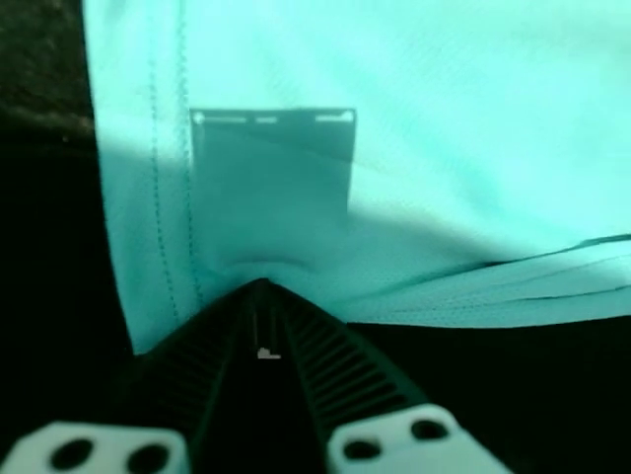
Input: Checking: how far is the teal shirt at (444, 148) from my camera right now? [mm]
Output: 124 millimetres
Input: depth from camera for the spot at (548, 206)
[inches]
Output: 5.2 inches
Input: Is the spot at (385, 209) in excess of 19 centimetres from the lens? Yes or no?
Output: no
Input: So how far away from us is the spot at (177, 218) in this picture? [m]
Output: 0.123 metres
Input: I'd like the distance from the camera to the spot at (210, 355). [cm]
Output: 9.7 centimetres
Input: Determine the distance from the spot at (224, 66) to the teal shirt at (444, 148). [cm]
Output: 6.3 centimetres
